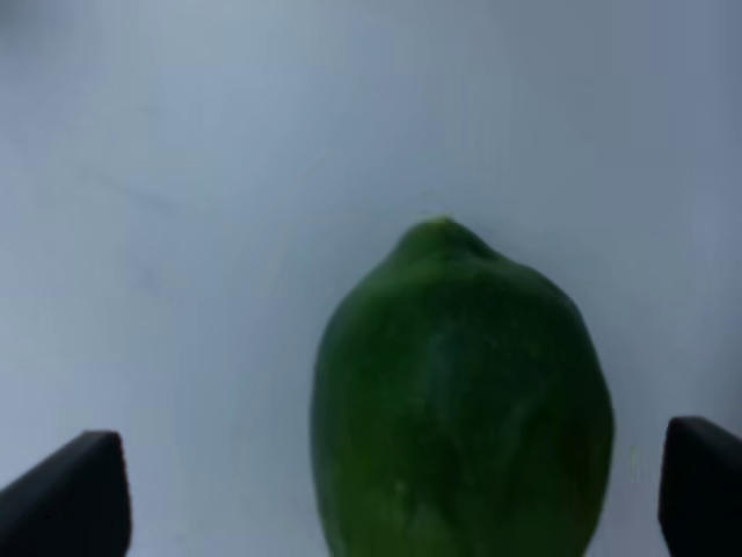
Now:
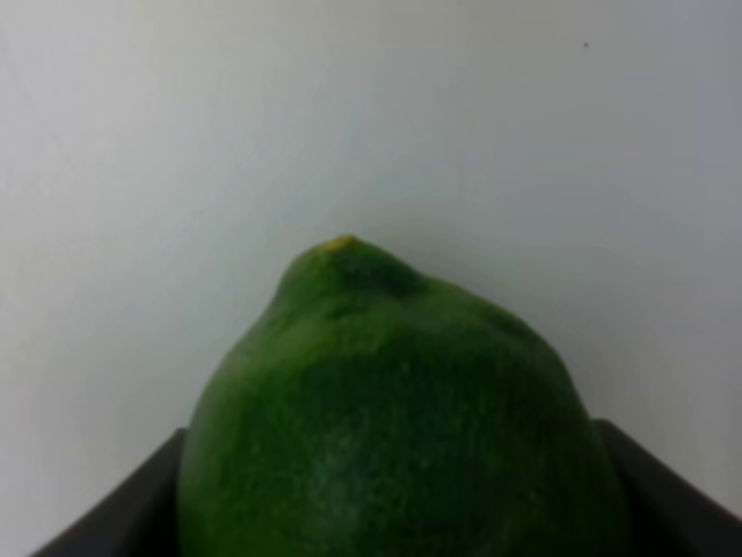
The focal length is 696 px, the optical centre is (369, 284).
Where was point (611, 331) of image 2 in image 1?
[623, 321]
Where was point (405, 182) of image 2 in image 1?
[480, 188]
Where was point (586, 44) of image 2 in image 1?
[625, 102]
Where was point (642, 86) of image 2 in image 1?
[665, 137]
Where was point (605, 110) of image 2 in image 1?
[635, 152]
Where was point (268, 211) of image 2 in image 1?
[379, 197]
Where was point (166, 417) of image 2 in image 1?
[283, 341]
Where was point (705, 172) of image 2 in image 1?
[707, 207]
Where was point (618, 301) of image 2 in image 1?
[630, 298]
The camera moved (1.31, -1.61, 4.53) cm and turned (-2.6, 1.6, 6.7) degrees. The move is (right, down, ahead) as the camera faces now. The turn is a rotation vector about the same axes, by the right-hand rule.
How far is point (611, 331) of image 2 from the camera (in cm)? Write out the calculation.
Match in image 1: (623, 321)
Lens distortion: small
Corrected for the turn = (623, 321) rotated by (2.6, -1.6, -6.7) degrees = (602, 261)
Parallax in y = 261 − 331 = -70 px
Pixels from centre = 261 − 284 = -23 px
Depth = (focal length × move down − pixels from centre × move ahead) / parallax = (696 × (-1.61) − (-23) × 4.53) / (-70) = (-1120.56 − (-104.19)) / (-70) = -1016.37 / (-70) = 14.5 cm
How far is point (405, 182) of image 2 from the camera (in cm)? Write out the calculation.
Match in image 1: (480, 188)
Lens distortion: small
Corrected for the turn = (480, 188) rotated by (2.6, -1.6, -6.7) degrees = (447, 145)
Parallax in x = 447 − 405 = 42 px
Pixels from centre = 447 − 369 = 78 px
Depth = (focal length × move right − pixels from centre × move ahead) / parallax = (696 × 1.31 − 78 × 4.53) / 42 = (911.76 − 353.34) / 42 = 558.42 / 42 = 13.3 cm
